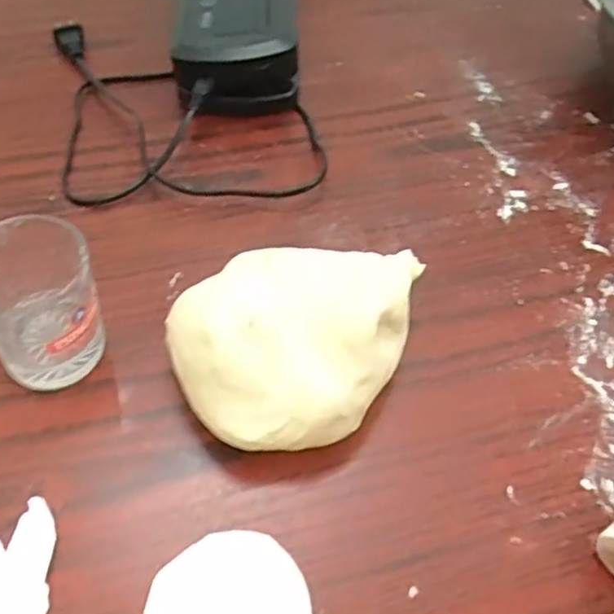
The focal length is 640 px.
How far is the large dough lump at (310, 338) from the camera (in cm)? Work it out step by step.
Opposite edges: (164, 336), (408, 336)
Physical size ≈ 14.1 cm
Size in pixels = 408 - 164 = 244 px
Depth = focal length * physical size / size in pixels = 640 * 14.1 / 244 = 37.0 cm
